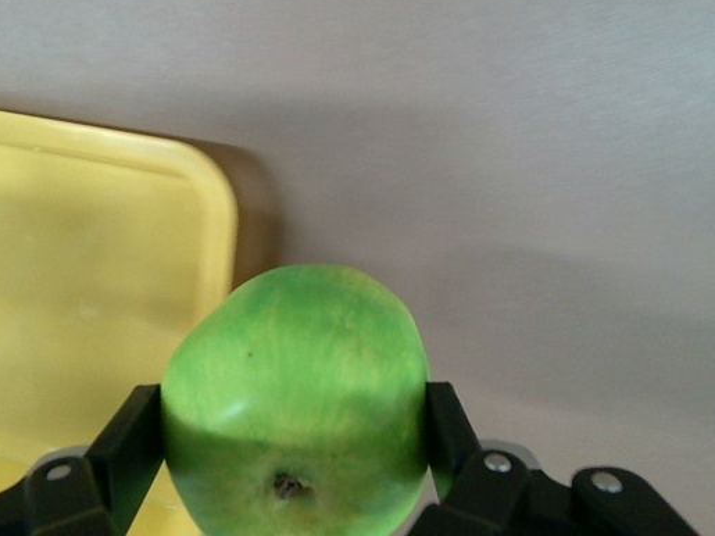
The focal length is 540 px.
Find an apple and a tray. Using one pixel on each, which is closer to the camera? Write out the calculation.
Apple: pixel (293, 390), depth ≈ 12.2 cm
Tray: pixel (56, 252), depth ≈ 31.8 cm
Compare the depths: 12.2 < 31.8
Answer: apple
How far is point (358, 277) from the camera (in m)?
0.163
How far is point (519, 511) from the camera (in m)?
0.097
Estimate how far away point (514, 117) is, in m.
0.252
